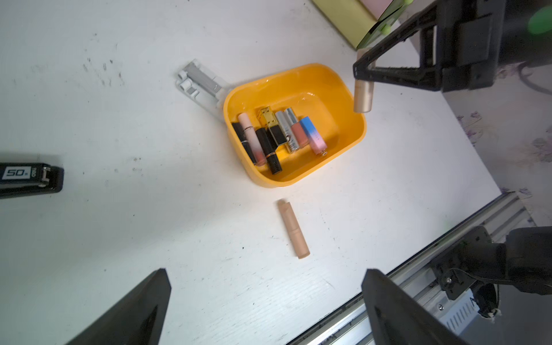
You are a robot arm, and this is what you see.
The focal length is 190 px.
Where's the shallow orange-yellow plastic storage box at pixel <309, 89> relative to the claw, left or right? Right
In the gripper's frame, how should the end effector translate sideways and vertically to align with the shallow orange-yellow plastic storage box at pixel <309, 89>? 0.077 m right, 0.047 m up
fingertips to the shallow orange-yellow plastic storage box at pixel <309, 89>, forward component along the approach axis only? ~0.369 m
